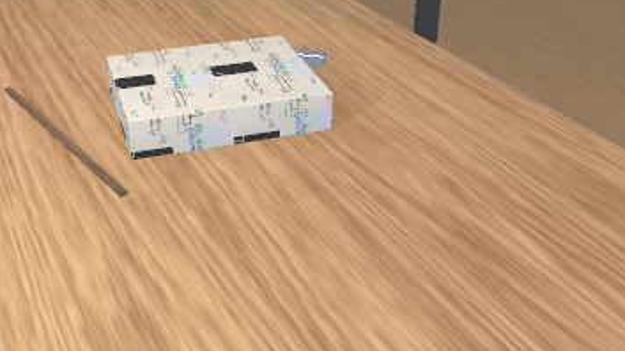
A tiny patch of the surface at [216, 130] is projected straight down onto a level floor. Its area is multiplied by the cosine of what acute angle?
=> 90 deg
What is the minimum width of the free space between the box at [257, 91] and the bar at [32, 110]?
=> 3.4 cm
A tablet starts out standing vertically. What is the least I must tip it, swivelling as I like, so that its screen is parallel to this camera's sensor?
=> 32 deg
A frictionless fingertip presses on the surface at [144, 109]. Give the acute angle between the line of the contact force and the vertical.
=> 1 deg
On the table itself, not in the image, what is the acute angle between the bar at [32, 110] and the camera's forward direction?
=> 41 deg
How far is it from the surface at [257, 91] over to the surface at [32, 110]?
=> 26.3 cm
